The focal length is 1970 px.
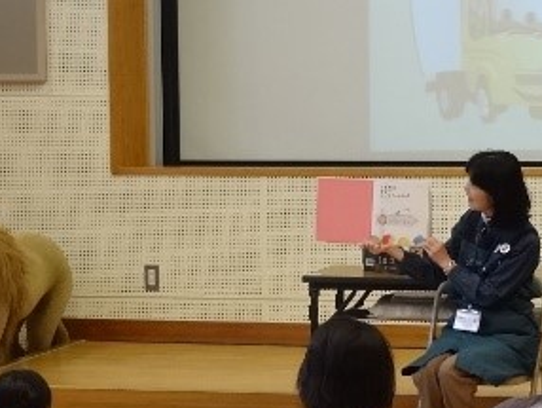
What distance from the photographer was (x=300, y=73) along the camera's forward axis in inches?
365

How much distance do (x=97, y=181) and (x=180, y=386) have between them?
1.74m

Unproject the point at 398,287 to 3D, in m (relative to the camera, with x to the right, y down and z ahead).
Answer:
(0.46, 0.30, 7.07)

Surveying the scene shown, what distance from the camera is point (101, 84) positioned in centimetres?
932

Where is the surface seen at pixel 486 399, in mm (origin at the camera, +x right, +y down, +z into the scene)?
(781, 709, 7118)

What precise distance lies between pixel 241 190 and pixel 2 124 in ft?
3.96

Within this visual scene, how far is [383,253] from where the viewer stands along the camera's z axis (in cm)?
719

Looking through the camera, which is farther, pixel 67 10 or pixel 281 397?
pixel 67 10

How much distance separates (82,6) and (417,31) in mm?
1580

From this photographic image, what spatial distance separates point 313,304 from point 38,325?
2126 millimetres

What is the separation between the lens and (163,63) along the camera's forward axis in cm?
945

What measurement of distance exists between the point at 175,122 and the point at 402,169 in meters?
1.17

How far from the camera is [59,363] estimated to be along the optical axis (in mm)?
8613

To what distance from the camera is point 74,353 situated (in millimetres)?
8925

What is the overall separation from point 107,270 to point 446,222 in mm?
1634

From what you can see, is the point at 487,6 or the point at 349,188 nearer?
the point at 349,188

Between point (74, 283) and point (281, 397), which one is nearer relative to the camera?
point (281, 397)

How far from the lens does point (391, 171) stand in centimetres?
901

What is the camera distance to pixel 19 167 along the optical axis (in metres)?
9.45

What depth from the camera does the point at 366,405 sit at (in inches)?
153

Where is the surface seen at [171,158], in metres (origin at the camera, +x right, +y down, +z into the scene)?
(-0.48, -0.22, 9.48)
